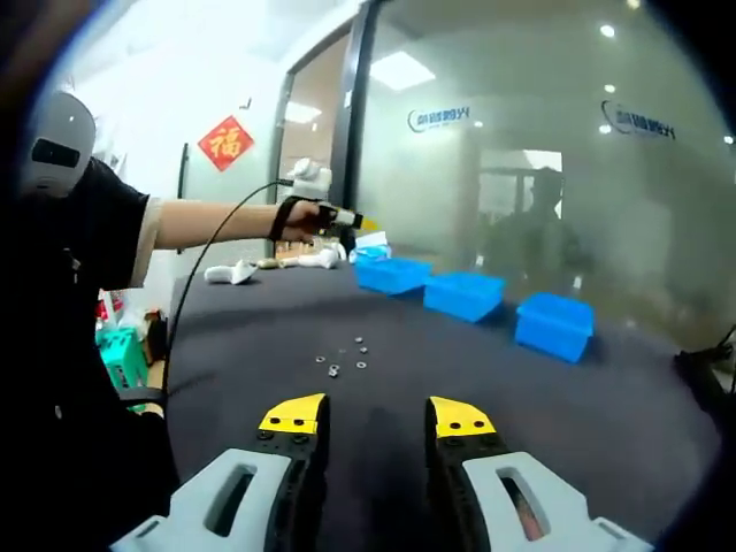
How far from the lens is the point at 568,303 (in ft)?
1.177

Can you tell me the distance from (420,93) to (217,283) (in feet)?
2.913

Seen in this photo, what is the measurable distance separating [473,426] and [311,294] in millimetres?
439

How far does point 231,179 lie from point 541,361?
1923mm

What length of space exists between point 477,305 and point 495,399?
20.1 centimetres

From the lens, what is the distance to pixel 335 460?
129mm

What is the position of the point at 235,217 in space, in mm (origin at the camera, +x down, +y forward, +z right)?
(-103, 322, -224)

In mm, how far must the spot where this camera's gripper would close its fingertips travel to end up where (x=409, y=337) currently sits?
199

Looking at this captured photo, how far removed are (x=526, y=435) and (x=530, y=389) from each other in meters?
0.072

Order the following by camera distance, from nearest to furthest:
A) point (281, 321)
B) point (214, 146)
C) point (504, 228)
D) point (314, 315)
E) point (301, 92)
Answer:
point (281, 321) → point (314, 315) → point (504, 228) → point (214, 146) → point (301, 92)

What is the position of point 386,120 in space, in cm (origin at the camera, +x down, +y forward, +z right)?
(-64.5, 80.1, 3.1)

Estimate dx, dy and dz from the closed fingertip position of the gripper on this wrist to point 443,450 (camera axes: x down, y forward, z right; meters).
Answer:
(0.000, -0.062, 0.010)

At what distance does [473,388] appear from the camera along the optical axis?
0.705 ft

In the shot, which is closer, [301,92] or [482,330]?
[482,330]

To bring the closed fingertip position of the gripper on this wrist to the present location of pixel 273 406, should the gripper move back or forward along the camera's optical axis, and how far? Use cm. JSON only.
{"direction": "forward", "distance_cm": 4.5}

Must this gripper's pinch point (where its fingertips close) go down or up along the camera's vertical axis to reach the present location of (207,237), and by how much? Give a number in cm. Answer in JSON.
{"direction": "up", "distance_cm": 12.8}

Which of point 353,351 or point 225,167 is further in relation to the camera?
point 225,167

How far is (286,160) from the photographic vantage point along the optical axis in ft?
5.196

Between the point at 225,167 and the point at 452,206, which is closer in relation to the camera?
the point at 452,206

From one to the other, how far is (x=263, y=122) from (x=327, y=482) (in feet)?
6.766

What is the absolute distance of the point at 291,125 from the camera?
1488 mm

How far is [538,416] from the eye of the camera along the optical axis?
0.161 metres

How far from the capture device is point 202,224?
0.958 feet

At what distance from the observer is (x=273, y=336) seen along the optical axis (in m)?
0.294

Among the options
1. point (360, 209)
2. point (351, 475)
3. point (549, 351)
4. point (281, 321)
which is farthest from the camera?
point (360, 209)

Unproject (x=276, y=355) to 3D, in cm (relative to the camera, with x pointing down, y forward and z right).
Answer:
(8.1, 25.1, -11.6)

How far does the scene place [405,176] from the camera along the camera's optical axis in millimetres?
785
